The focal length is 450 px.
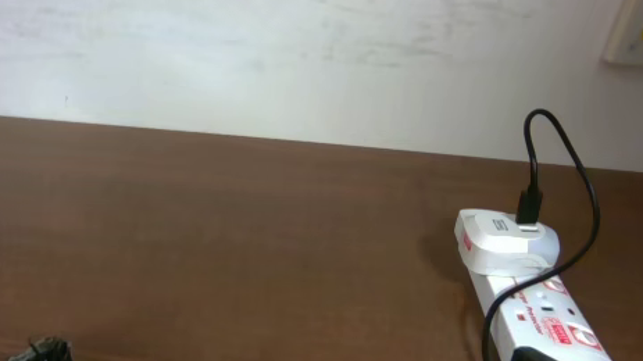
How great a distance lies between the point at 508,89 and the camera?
59.6cm

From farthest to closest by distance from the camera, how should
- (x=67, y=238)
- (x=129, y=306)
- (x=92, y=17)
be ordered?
(x=92, y=17)
(x=67, y=238)
(x=129, y=306)

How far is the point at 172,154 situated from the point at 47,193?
0.154 meters

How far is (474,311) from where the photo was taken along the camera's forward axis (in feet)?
1.180

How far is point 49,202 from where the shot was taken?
17.21 inches

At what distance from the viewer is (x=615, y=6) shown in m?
0.548

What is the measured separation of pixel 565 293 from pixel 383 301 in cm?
13.9

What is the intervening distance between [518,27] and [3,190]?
60.9 centimetres

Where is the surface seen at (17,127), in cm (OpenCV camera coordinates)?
(-41.6, -7.3, 59.1)

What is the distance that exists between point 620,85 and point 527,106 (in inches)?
4.38

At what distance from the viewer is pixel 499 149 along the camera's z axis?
634 millimetres

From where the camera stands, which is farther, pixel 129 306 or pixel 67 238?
pixel 67 238

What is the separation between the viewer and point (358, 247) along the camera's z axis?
42.1cm

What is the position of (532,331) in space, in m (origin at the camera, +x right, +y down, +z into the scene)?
(0.143, 0.103, 0.310)

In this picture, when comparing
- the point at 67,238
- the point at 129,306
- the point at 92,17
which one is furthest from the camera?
the point at 92,17

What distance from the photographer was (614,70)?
0.582 m

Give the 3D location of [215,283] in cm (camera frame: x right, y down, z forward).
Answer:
(-8.6, 8.4, 35.7)

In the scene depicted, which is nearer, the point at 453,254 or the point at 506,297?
the point at 506,297

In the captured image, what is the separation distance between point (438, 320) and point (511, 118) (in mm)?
363

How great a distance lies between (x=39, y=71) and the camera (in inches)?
23.18

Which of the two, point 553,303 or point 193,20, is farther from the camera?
point 193,20

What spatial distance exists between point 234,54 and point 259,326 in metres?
0.376

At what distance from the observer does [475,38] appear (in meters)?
0.567
